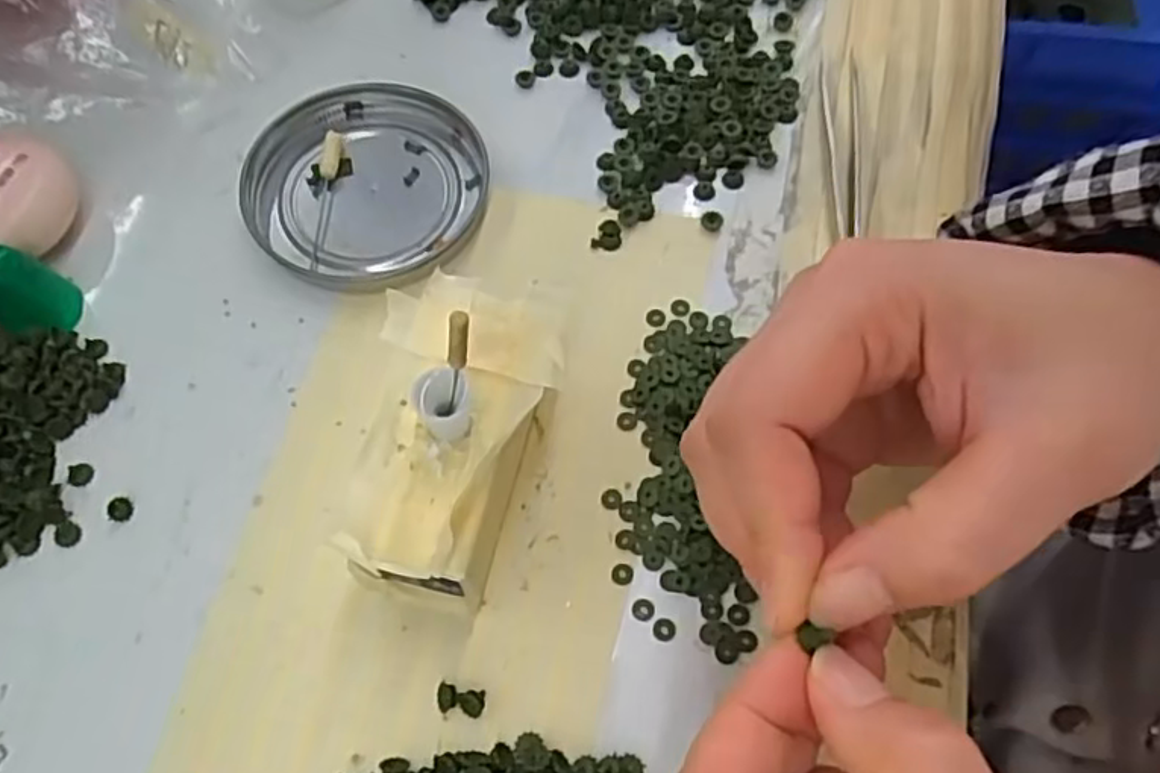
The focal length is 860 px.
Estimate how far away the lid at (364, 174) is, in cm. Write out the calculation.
Edges: (238, 186), (490, 186)
True span ≈ 8.4 cm
Span in the image = 490 − 238 = 252 px
Depth = focal length × true span ÷ span in the image = 860 × 8.4 ÷ 252 = 28.7 cm
